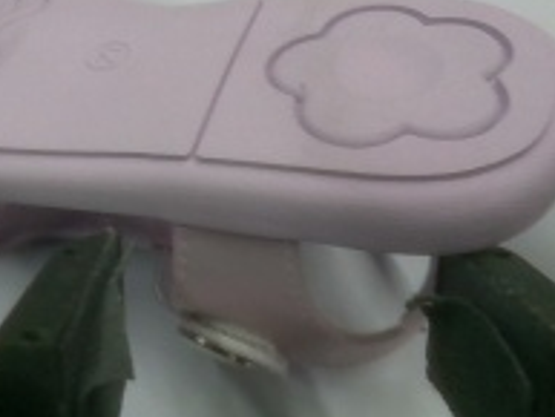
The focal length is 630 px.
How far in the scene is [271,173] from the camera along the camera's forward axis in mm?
98

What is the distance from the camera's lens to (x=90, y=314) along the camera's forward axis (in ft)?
0.25

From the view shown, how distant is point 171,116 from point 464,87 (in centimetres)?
4.8

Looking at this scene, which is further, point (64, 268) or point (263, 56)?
point (263, 56)

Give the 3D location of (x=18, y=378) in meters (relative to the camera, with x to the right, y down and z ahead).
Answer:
(-0.029, 0.019, 0.066)

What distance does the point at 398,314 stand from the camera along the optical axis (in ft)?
0.51

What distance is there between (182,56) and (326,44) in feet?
0.09

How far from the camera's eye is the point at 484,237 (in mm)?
84

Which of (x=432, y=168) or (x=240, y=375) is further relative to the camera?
(x=240, y=375)

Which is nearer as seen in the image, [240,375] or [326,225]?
[326,225]

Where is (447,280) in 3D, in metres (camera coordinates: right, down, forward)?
(0.024, 0.010, 0.092)

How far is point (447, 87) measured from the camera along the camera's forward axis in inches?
4.05

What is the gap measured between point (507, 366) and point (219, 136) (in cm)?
5.5

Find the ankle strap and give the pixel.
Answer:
[245,314]

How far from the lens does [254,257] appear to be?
0.11m

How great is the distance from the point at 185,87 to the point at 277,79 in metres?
0.02

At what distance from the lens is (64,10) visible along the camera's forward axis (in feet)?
0.45

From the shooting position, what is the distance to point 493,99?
0.10 meters
